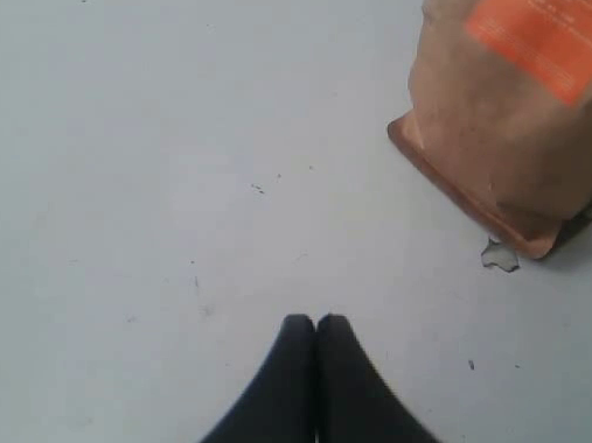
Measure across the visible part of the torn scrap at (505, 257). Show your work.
Actual size ≈ 2.0 cm
Opposite edges: (483, 252), (519, 260)
Size in pixels = √((519 − 483)² + (260 − 252)²) = 37 px
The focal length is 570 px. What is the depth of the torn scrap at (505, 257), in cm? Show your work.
Distance = focal length × actual size / size in pixels = 570 × 2.0 / 37 = 30.8 cm
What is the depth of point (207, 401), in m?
0.252
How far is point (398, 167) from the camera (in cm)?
34.9
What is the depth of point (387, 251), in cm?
31.1
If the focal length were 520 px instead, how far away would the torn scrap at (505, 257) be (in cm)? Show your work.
Distance = focal length × actual size / size in pixels = 520 × 2.0 / 37 = 28.1 cm
